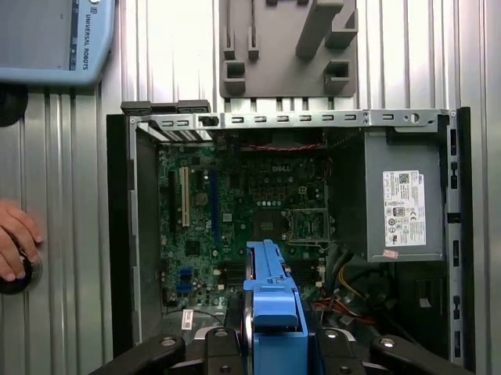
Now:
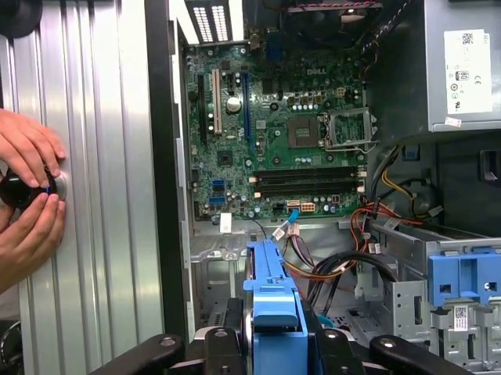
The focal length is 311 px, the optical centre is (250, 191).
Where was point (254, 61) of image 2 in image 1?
[223, 157]
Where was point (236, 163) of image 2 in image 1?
[203, 253]
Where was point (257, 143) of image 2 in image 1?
[224, 235]
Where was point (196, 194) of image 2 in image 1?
[165, 281]
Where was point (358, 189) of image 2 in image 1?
[317, 284]
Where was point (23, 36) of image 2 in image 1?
[8, 125]
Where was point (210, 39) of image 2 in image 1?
[180, 139]
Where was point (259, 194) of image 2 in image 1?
[223, 286]
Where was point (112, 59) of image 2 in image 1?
[90, 149]
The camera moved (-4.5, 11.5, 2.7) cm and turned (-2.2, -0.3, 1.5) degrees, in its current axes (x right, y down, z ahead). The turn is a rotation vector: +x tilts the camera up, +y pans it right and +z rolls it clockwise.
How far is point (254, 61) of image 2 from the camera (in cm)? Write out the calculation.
Same point in image 1: (223, 157)
Lens distortion: small
With the camera's turn undone = (223, 157) rotated by (2.2, 0.3, -1.5) degrees = (223, 146)
Parallax in y = 146 - 61 = 85 px
Pixels from centre = 146 - 191 = -45 px
Depth = (focal length · move down - pixels from centre · move ahead) / parallax = (311 · 11.5 - (-45) · 2.7) / 85 = (3576.5 - (-121.5)) / 85 = 3698 / 85 = 43.5 cm
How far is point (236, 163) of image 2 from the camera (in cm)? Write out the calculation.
Same point in image 1: (203, 253)
Lens distortion: small
With the camera's turn undone = (203, 253) rotated by (2.2, 0.3, -1.5) degrees = (206, 242)
Parallax in y = 242 - 163 = 79 px
Pixels from centre = 242 - 191 = 51 px
Depth = (focal length · move down - pixels from centre · move ahead) / parallax = (311 · 11.5 - 51 · 2.7) / 79 = (3576.5 - 137.7) / 79 = 3438.8 / 79 = 43.5 cm
